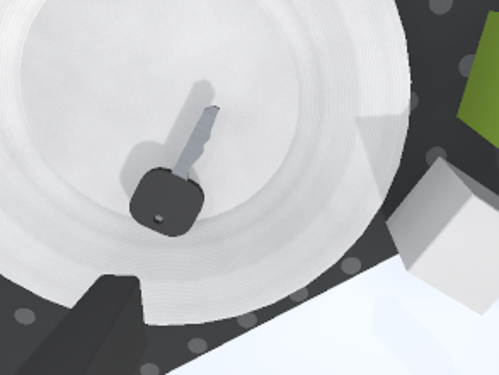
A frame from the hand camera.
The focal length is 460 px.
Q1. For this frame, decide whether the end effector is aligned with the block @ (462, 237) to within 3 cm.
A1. No

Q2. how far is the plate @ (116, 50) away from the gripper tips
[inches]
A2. 5.0 in

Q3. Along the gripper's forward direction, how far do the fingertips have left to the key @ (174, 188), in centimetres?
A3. 8.7 cm

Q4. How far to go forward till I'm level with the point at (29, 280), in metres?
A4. 0.075 m

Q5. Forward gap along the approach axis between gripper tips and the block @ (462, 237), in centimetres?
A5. 6.5 cm

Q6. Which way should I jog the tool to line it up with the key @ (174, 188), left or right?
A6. Left

